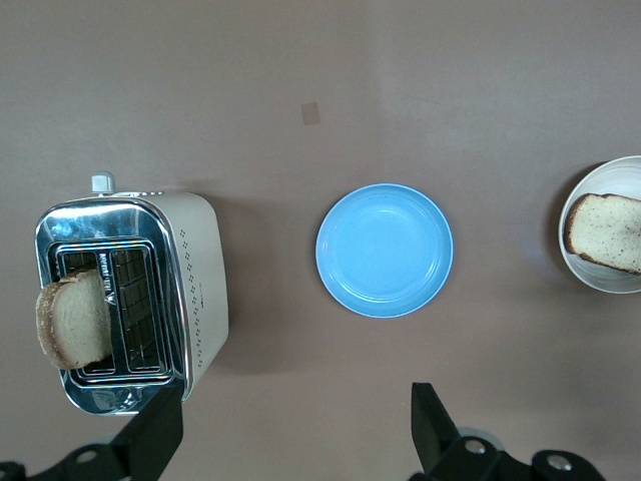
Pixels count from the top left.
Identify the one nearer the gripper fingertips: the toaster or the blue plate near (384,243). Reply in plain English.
The nearer one: the toaster.
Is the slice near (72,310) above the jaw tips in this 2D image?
Yes.
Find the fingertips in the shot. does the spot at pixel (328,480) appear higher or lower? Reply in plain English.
The spot at pixel (328,480) is lower in the shot.
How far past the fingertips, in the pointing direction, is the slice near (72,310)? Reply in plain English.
The slice near (72,310): 23 cm.
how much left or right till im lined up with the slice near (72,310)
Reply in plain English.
Close to 25 cm to the left.
